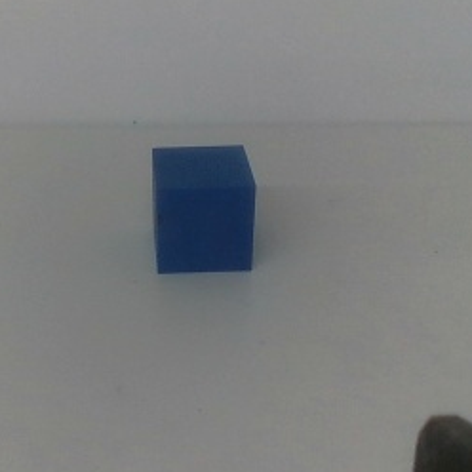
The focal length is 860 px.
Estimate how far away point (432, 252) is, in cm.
47.0
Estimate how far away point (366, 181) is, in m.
0.548
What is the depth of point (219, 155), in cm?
45.8
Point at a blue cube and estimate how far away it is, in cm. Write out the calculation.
Location: (202, 174)
Opposite edges: (202, 146), (207, 272)
Span in pixels = sqrt((207 - 202)^2 + (272 - 146)^2) = 126 px
True span ≈ 6.7 cm
Depth = focal length * true span / span in pixels = 860 * 6.7 / 126 = 45.7 cm
